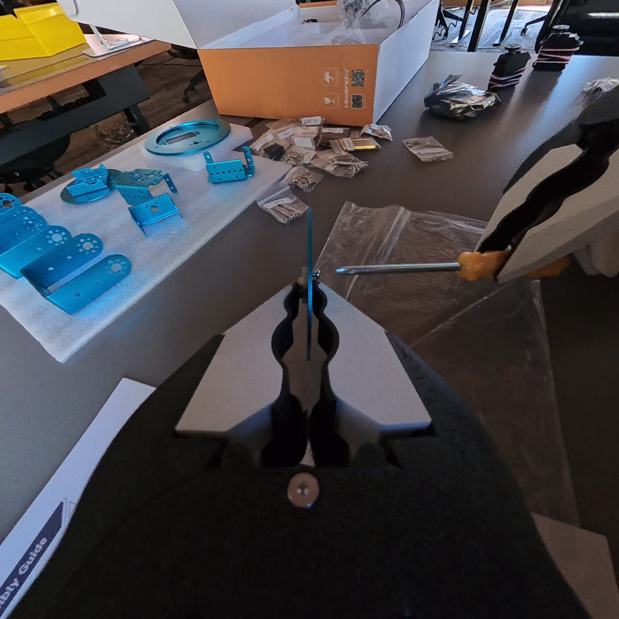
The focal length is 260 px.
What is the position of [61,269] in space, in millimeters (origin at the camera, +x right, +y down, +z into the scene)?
(-236, -39, 247)

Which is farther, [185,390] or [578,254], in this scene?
[578,254]

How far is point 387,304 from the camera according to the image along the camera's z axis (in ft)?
0.67

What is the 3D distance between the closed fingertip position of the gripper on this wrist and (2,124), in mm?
1228

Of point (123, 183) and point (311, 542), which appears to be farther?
point (123, 183)

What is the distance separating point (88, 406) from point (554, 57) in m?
0.75

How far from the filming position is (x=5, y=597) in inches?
5.03

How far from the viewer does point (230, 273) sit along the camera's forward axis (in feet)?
0.79

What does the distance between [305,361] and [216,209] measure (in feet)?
0.70

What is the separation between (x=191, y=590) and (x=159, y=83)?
463.9 centimetres

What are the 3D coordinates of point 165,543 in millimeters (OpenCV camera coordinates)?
(-24, 39, 43)

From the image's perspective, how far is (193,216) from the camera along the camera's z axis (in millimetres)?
290

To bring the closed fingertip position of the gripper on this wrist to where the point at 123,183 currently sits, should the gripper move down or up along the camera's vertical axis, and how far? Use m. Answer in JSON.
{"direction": "up", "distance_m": 0.129}

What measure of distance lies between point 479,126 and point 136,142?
525 millimetres

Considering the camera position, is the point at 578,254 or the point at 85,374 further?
the point at 85,374

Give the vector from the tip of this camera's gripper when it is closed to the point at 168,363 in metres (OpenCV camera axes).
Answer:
(-0.105, 0.055, 0.040)

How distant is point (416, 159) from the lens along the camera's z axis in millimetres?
319

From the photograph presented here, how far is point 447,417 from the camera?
0.07 meters

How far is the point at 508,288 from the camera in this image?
7.92 inches

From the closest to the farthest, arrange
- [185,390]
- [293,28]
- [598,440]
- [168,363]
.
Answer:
[185,390] < [598,440] < [168,363] < [293,28]

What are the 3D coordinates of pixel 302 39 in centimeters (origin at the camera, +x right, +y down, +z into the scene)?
(-1.3, -46.6, 44.8)

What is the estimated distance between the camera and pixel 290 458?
0.15 meters

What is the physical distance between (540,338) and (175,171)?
43.4 centimetres

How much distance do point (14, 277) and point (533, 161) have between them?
0.45 meters

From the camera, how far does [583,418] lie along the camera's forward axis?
0.484 ft

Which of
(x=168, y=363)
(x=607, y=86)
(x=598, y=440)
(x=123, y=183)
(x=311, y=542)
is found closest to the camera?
(x=311, y=542)

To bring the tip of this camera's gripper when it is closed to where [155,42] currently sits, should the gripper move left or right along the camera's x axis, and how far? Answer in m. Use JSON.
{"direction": "left", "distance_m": 0.517}
